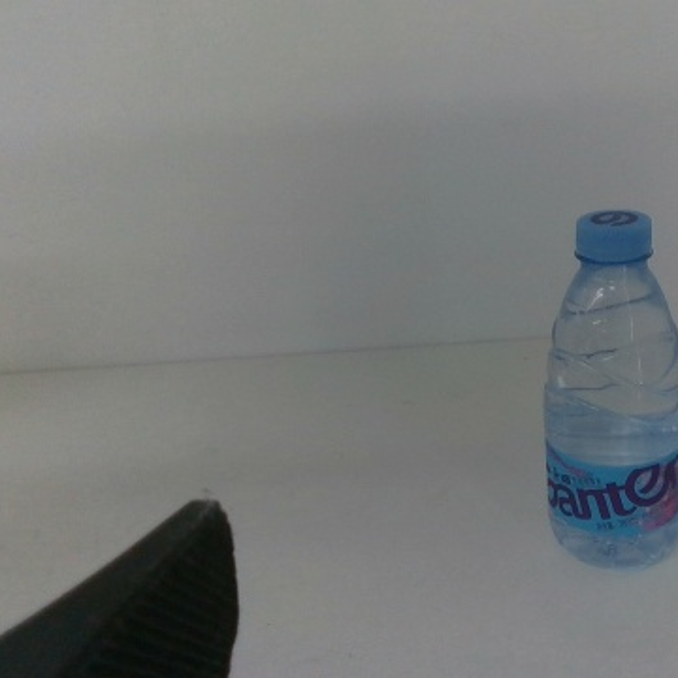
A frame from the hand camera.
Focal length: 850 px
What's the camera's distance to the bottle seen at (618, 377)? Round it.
Around 14 in.
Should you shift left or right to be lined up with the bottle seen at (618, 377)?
Right.
